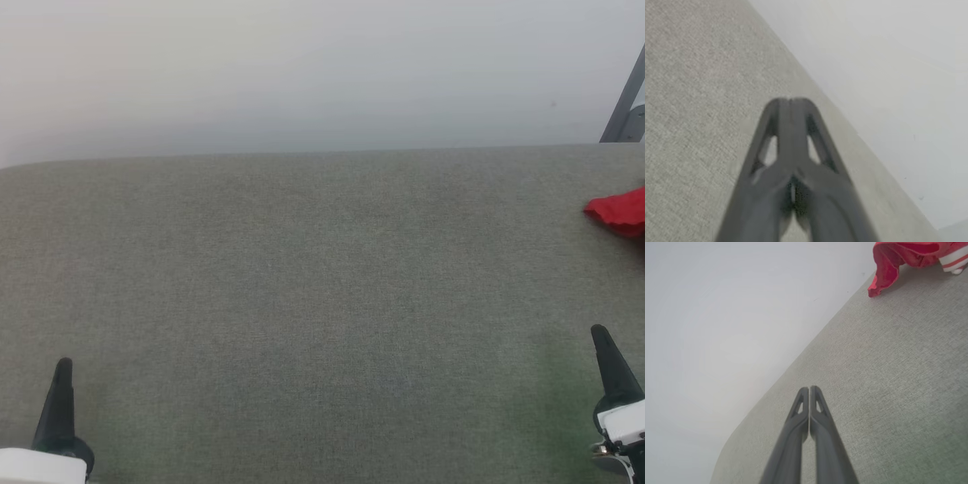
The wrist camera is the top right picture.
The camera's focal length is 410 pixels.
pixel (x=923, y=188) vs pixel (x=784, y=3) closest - pixel (x=784, y=3)
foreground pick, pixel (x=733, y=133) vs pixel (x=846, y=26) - pixel (x=733, y=133)
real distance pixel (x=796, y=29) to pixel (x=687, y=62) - 37.9 cm
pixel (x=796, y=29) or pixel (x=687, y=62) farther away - pixel (x=796, y=29)
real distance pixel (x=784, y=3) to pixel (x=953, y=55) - 28.1 cm
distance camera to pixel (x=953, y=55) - 65.9 cm
